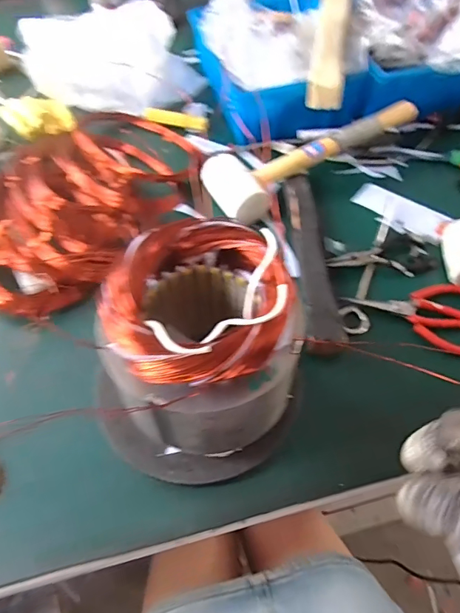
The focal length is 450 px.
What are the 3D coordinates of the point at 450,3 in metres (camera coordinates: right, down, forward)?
(0.312, -0.427, 0.663)

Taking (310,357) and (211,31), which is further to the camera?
(211,31)

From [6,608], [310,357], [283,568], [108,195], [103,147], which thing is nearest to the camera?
[310,357]

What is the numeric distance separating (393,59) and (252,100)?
8.44 inches

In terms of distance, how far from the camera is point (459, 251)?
50.7cm

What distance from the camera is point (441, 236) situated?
538 mm

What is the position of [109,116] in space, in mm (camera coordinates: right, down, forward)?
(-185, -292, 705)

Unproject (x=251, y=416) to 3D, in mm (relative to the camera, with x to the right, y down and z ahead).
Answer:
(17, 87, 352)

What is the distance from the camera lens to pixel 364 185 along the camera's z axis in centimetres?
62.1

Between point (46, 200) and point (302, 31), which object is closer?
point (46, 200)

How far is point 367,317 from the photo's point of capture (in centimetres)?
48.9

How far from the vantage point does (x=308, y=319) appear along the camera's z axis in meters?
0.475

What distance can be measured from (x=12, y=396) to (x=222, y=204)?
13.10 inches

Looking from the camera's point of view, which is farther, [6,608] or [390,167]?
[6,608]

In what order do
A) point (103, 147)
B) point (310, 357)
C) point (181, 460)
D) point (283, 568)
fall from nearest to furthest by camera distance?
point (181, 460)
point (310, 357)
point (283, 568)
point (103, 147)

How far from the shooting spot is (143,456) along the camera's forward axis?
399mm

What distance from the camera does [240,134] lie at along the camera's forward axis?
0.678m

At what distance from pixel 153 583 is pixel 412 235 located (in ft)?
1.732

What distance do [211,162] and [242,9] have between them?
249 mm

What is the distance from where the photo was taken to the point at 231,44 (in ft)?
2.242

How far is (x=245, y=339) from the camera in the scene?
284 mm

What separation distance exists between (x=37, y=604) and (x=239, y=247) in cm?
95.7

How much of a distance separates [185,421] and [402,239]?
1.187 ft
